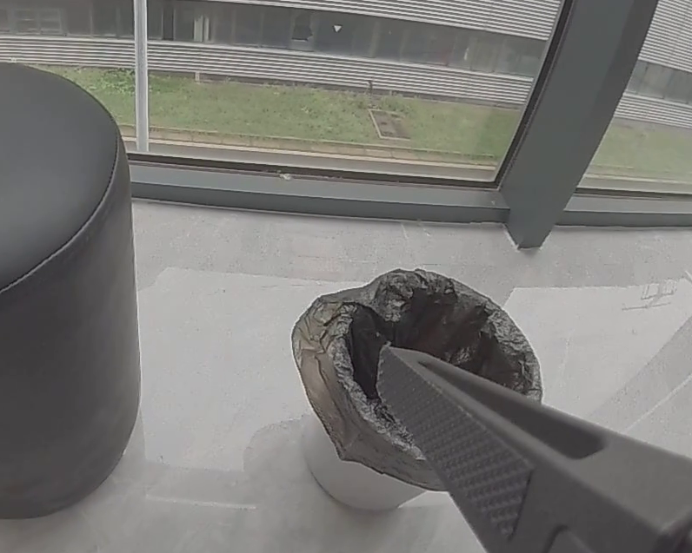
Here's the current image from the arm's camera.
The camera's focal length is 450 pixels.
What's the as-the-crow-flies distance from pixel [309, 459] to pixel [556, 73] in centimeters? No need to be exact. Write numbers in words.
Answer: eighty centimetres
which is nearer, pixel [115, 343] or pixel [556, 73]
Answer: pixel [115, 343]
For this image, determine the depth of pixel [445, 135]. Give it in centimeters. No need to be exact. Write numbers in words.
Answer: ninety-eight centimetres
Would you say pixel [45, 151] sits under 18 centimetres away from the camera?
Answer: no
Less than 100 centimetres between the lens and pixel [341, 328]?
Answer: yes
Estimate the distance between the camera and pixel [330, 104]. Give it in centimeters. No need to be exact. Write numbers in words.
Answer: eighty-six centimetres
Does pixel [309, 459] lie beyond 150 centimetres of the camera?
Answer: no
How far is pixel [341, 328] away from pixel [445, 135] in centimeters? No need to be exact. Write numbers in words.
Answer: sixty-four centimetres
